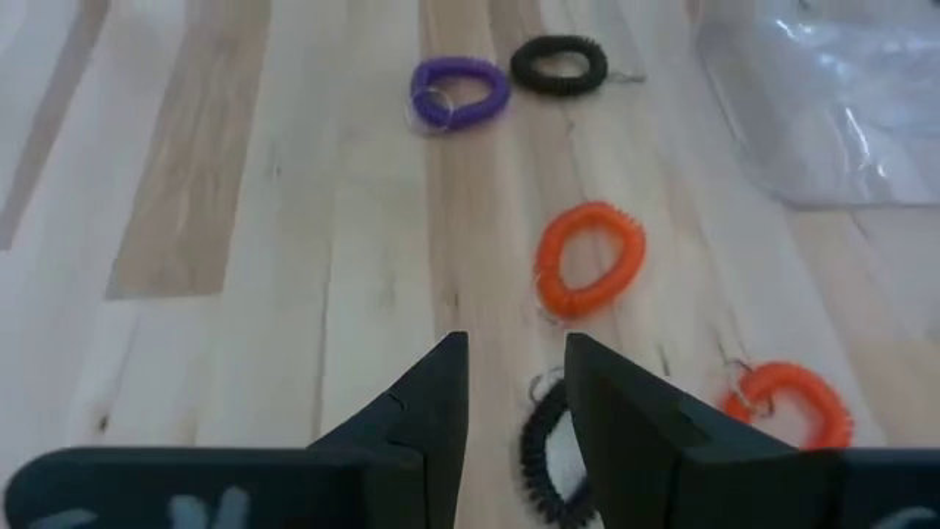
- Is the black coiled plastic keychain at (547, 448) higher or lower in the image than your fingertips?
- In the image, the black coiled plastic keychain at (547, 448) appears lower than the fingertips.
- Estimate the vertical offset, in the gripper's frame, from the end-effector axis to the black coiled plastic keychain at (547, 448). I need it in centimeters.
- The gripper should go 6.8 cm down.
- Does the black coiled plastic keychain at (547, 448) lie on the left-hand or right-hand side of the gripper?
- Right for the black coiled plastic keychain at (547, 448).
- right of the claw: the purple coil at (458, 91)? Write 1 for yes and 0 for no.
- 0
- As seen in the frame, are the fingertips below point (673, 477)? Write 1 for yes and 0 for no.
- 0.
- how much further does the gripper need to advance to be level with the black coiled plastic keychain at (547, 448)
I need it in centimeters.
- 4.5 cm in the pointing direction.
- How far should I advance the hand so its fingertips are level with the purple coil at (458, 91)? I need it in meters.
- About 0.180 m along the axis.
